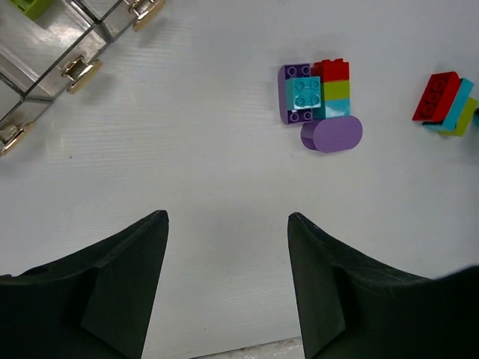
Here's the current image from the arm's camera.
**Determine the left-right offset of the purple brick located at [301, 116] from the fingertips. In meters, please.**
For the purple brick located at [301, 116]: 0.076m to the right.

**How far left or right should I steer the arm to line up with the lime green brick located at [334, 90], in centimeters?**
My estimate is 11.0cm to the right.

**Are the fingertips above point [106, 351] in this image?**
Yes.

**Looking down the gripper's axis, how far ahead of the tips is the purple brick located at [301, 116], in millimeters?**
Roughly 179mm ahead of the tips.

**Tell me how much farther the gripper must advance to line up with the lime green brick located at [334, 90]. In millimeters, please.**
196mm along the approach axis.

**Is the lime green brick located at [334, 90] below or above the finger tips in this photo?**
In the photo, the lime green brick located at [334, 90] is above the finger tips.

